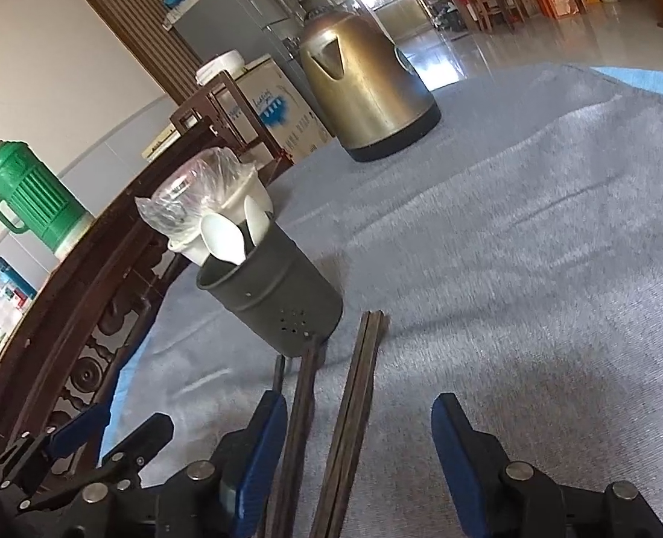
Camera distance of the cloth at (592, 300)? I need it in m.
0.180

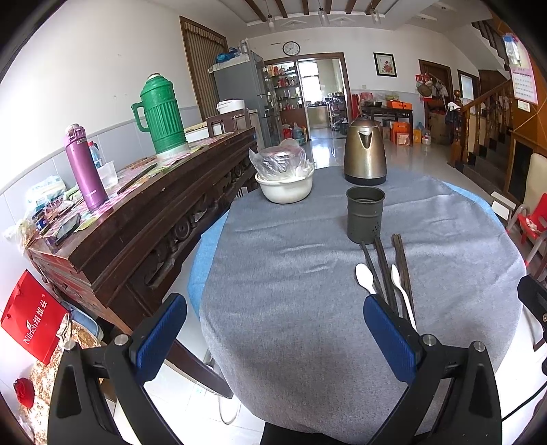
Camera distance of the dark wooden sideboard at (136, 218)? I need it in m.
0.342

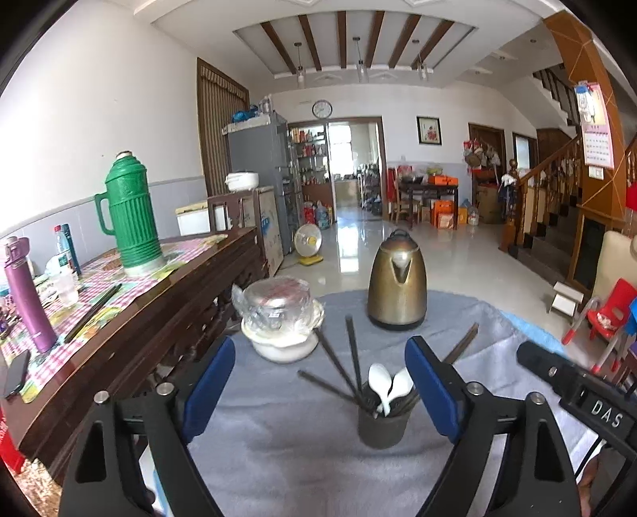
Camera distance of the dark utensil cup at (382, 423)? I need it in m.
0.261

